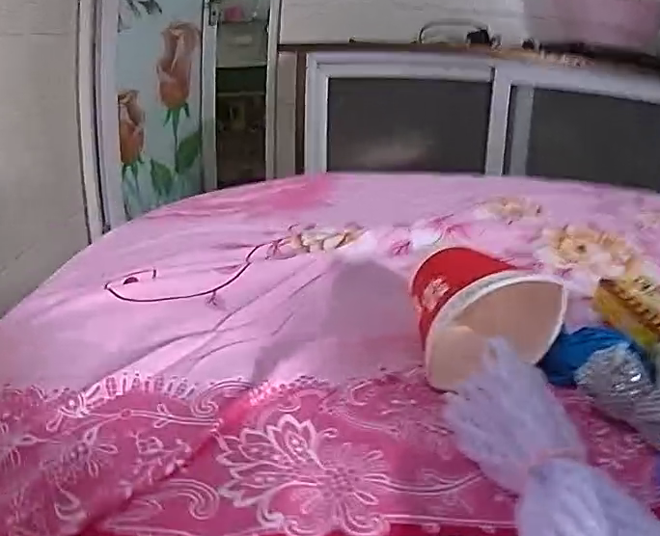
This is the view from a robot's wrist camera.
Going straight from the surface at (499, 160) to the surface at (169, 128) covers 145.2 cm.
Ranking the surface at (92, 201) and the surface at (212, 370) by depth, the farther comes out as the surface at (92, 201).
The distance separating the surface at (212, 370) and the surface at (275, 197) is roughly 38.9 cm.
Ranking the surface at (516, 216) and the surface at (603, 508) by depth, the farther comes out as the surface at (516, 216).
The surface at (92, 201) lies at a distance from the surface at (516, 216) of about 174.7 cm.
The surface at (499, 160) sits 132.5 cm from the camera.
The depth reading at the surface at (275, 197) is 69.3 cm.
